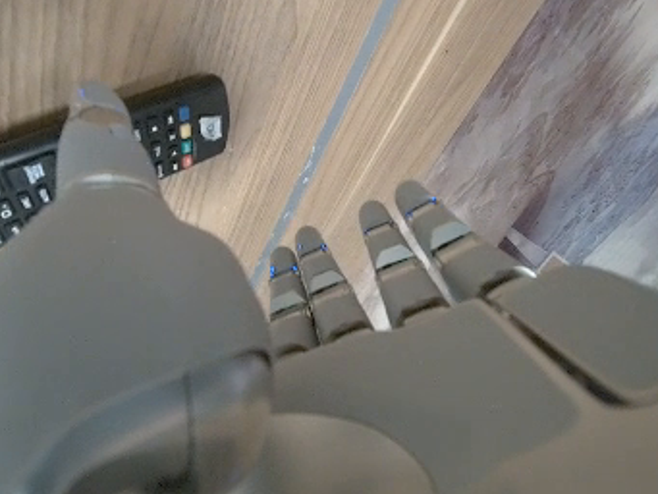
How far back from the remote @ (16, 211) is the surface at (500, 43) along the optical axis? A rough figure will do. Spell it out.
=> Twelve inches
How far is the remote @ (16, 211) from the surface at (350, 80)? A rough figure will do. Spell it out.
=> Nine inches
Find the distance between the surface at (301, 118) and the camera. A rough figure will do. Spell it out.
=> Twelve inches
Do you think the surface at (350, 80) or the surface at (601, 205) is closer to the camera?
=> The surface at (350, 80)
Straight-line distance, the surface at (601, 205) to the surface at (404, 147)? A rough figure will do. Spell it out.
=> Eight inches
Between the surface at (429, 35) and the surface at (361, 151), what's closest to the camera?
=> The surface at (429, 35)
